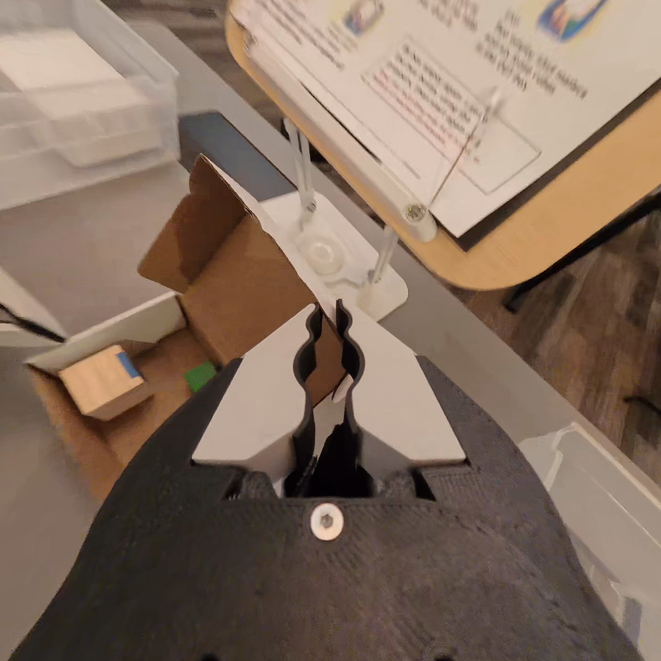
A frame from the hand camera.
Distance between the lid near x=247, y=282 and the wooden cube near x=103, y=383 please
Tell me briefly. Best guess: 12.8 centimeters.
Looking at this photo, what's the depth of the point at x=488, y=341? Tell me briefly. 38.6 centimeters, roughly.
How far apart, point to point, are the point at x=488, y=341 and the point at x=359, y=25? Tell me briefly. About 36.0 centimeters apart.
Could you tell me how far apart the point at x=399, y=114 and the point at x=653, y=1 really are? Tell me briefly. Around 13.5 centimeters.
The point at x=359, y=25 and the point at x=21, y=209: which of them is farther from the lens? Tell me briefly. My answer is the point at x=21, y=209.
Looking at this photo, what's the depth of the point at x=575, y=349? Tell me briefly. Roughly 159.0 centimeters.
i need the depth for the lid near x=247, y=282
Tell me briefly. Roughly 20.5 centimeters.
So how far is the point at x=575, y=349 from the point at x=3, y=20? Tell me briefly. I'd say 223.4 centimeters.
